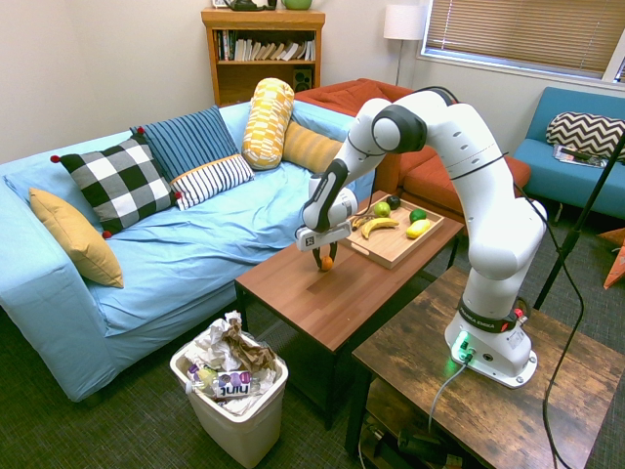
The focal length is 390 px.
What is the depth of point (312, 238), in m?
1.29
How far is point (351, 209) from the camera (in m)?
1.16
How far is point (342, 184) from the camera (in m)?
1.01
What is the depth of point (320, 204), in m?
1.08
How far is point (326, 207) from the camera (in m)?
1.07
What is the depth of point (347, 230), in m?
1.34
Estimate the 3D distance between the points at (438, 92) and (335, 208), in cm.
41.4
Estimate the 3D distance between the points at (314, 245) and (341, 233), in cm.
10.4
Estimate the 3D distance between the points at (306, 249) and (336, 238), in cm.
11.6
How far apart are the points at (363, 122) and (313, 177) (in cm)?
30.5
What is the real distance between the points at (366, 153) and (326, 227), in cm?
24.9
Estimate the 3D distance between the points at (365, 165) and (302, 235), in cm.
36.9
